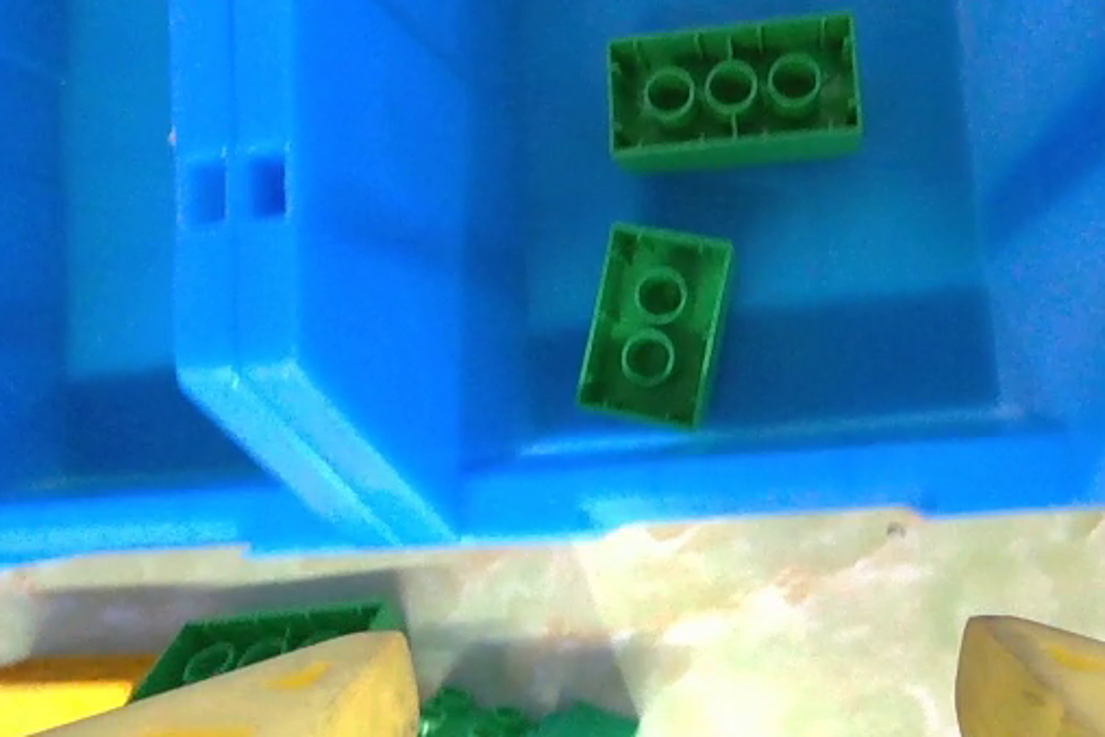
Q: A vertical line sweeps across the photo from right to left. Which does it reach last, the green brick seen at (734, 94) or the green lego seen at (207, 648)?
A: The green lego.
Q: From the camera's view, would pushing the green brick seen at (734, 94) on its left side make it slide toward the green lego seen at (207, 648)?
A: No.
